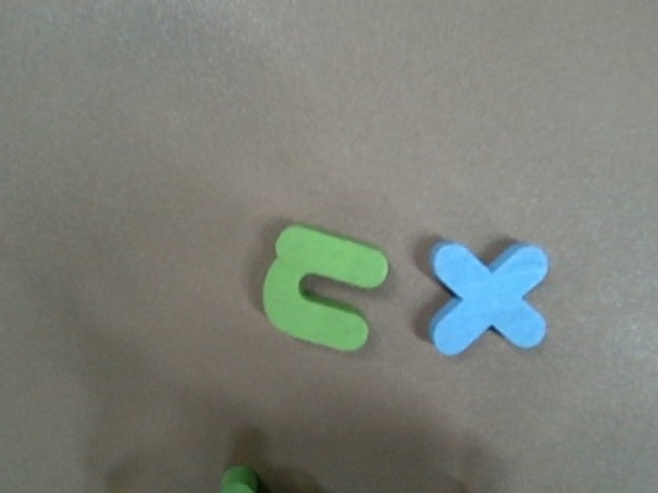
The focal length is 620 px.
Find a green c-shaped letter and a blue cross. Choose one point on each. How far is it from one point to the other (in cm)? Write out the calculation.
Green c-shaped letter: pixel (309, 317), depth: about 13.3 cm
Blue cross: pixel (490, 293), depth: about 13.1 cm
Offset in the image plane: about 3.9 cm
Depth offset = 13.3 - 13.1 = 0.2 cm
Straight-line distance = sqrt(offset in the image plane^2 + depth offset^2) = sqrt(3.9^2 + 0.2^2) = 3.9 cm
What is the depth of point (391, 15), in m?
0.128
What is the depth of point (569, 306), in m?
0.139
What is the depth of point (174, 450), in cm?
14.7
